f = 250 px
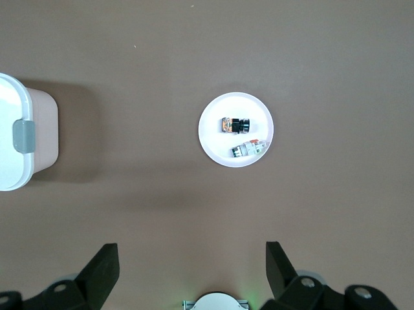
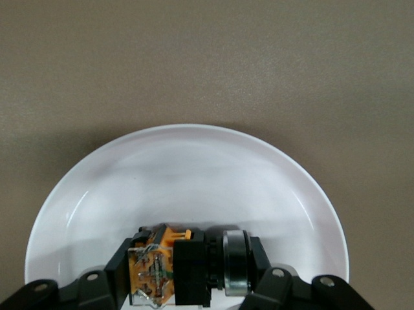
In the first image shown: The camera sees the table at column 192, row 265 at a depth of 27 inches.
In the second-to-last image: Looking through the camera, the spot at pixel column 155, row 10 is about 23 inches away.
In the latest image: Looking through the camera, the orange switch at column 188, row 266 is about 5 inches away.
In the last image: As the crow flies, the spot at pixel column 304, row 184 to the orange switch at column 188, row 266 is 3 inches.
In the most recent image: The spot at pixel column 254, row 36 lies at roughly 6 inches from the camera.
